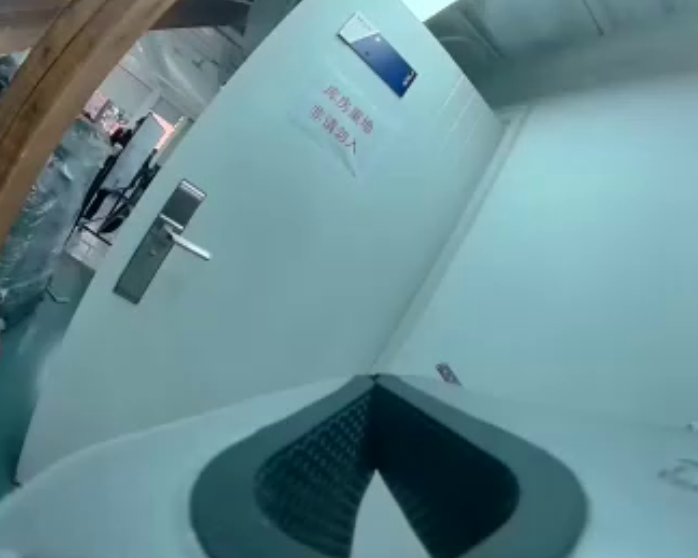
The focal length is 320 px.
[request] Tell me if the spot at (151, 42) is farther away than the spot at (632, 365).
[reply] yes
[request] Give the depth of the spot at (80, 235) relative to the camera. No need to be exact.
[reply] 307 cm
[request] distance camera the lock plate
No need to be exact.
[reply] 75 cm
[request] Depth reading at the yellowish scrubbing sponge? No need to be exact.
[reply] No yellowish scrubbing sponge in view, so I can't say.
